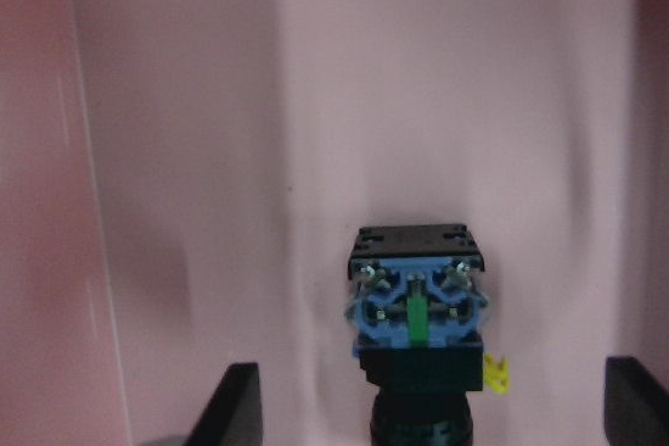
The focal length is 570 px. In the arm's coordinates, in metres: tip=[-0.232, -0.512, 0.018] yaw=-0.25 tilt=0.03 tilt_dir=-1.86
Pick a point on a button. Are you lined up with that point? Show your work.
Button: at (416, 325)
Where the gripper would land: (428, 372)
Offset right in the picture ~ -0.004 m
Offset up in the picture ~ 0.021 m
Picture right, in the arm's axes = (cos(yaw), sin(yaw)) = (cos(-0.25), sin(-0.25)) = (0.969, -0.247)
Picture up, in the arm's axes = (-sin(yaw), cos(yaw)) = (0.247, 0.969)
Move = offset right * picture right + offset up * picture up = -0.004 * (0.969, -0.247) + 0.021 * (0.247, 0.969) = (0.001, 0.021) m
Goal = tip + move = (-0.232, -0.512) + (0.001, 0.021) = (-0.231, -0.491) m
Length of the move = sqrt(0.001**2 + 0.021**2) = 0.021 m
Lined up (within 0.02 m)? 0.021 >= 0.02, so no
